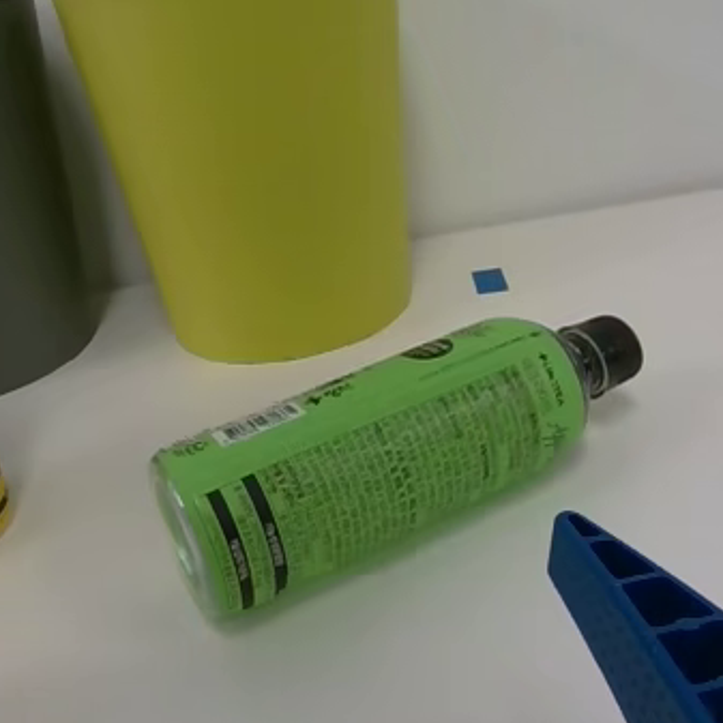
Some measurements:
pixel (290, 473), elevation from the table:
5.7 centimetres
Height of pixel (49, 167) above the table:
12.4 centimetres
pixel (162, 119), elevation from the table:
15.1 centimetres
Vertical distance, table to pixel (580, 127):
6.1 centimetres
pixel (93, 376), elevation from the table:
0.0 centimetres
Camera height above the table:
21.7 centimetres
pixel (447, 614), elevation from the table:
0.0 centimetres
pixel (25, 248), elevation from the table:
8.5 centimetres
